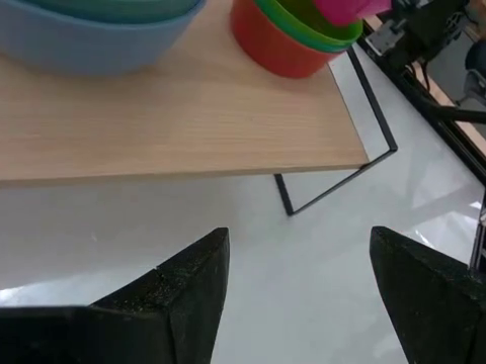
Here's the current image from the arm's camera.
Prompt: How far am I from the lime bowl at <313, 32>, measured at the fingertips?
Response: Approximately 0.194 meters.

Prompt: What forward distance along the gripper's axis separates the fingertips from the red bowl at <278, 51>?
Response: Approximately 0.198 meters.

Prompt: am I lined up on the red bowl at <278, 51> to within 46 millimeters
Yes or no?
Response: No.

